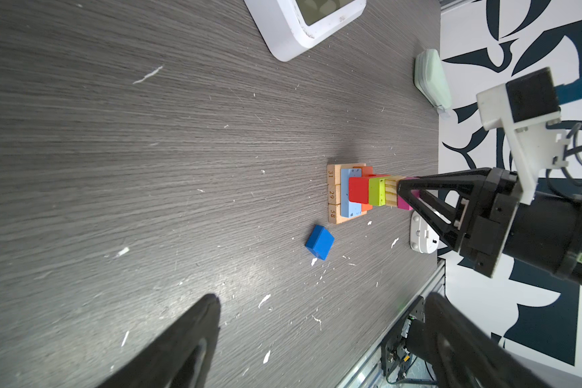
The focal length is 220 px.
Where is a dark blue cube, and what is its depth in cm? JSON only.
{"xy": [319, 244], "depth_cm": 27.3}
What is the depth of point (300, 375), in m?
0.276
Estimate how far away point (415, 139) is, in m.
0.527
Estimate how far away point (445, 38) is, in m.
0.675
